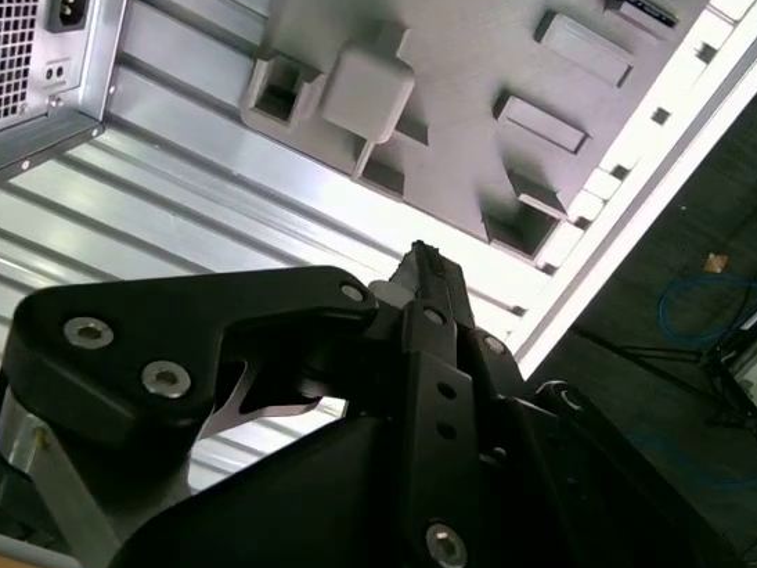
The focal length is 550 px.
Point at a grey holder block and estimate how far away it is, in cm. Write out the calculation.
Location: (561, 33)
Edges: (542, 23), (628, 73)
Size in the image = √((628 - 542)² + (73 - 23)²) = 99 px
True size ≈ 5.7 cm
Distance from the camera = focal length × true size / size in the image = 550 × 5.7 / 99 = 31.7 cm
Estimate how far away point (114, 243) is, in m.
0.398
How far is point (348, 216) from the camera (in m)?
0.379
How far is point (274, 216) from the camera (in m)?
0.382
